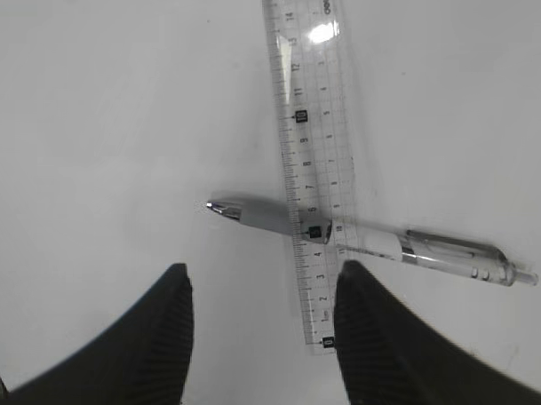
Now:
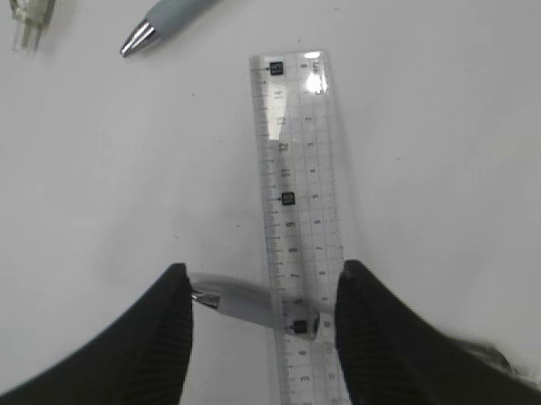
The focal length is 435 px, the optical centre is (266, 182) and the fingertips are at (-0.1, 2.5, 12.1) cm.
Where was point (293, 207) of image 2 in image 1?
[306, 124]
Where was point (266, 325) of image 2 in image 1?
[284, 232]
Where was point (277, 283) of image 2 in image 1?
[293, 194]
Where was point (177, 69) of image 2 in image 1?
out of view
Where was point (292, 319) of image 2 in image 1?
[308, 225]
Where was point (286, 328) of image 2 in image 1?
[302, 233]
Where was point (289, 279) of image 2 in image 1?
[303, 190]
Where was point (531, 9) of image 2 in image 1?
out of view
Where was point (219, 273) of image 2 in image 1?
[240, 189]
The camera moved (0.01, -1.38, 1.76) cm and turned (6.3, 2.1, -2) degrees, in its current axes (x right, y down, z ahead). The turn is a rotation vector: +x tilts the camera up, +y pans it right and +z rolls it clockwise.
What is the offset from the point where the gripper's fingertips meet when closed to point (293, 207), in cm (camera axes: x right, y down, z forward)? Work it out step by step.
Match in image 1: (306, 124)
Lens distortion: small
Without the rotation = (306, 124) rotated by (-6.3, -2.1, 2) degrees = (291, 173)
Shift in y = 173 - 207 = -34 px
Pixels from centre = 173 - 182 = -9 px
Depth = (focal length * move down - pixels from centre * move ahead) / shift = (435 * (-1.38) - (-9) * 1.76) / (-34) = (-600.3 - (-15.84)) / (-34) = -584.46 / (-34) = 17.2 cm
Right of the camera = (x - centre x) * depth / focal length = (293 - 266) * 17.2 / 435 = 1.1 cm
Down from the camera = (y - centre y) * depth / focal length = (207 - 182) * 17.2 / 435 = 1.0 cm
Offset = (right, down, depth) - fingertips = (1.1, 1.0, 17.2) - (-0.1, 2.5, 12.1) = (1.2, -1.5, 5.1) cm
Is that point where the fingertips would close? no
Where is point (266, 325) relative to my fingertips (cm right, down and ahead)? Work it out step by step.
Match in image 1: (284, 232)
Lens distortion: small
Without the rotation = (284, 232) rotated by (-6.3, -2.1, 2) degrees = (266, 282)
Shift in y = 282 - 325 = -43 px
Pixels from centre = 282 - 182 = 100 px
Depth = (focal length * move down - pixels from centre * move ahead) / shift = (435 * (-1.38) - 100 * 1.76) / (-43) = (-600.3 - 176) / (-43) = -776.3 / (-43) = 18.1 cm
Right of the camera = (x - centre x) * depth / focal length = (266 - 266) * 18.1 / 435 = 0.0 cm
Down from the camera = (y - centre y) * depth / focal length = (325 - 182) * 18.1 / 435 = 6.0 cm
Offset = (right, down, depth) - fingertips = (0.0, 6.0, 18.1) - (-0.1, 2.5, 12.1) = (0.1, 3.5, 6.0) cm
Is that point where the fingertips would close? no
